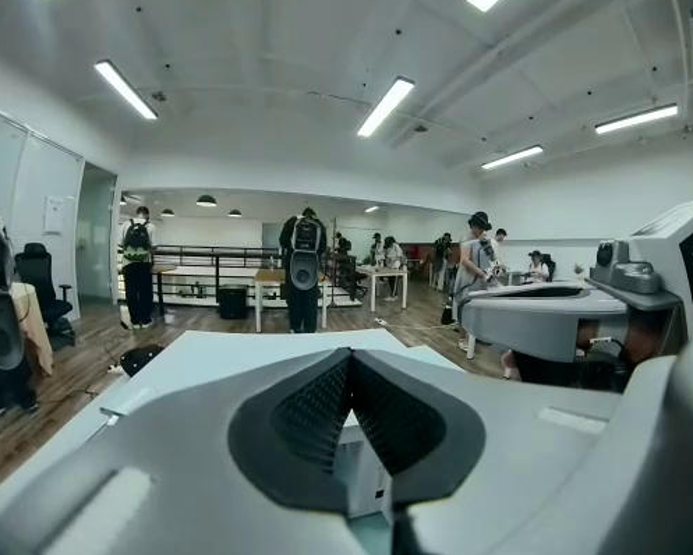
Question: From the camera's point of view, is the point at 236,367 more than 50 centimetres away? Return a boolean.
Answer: false

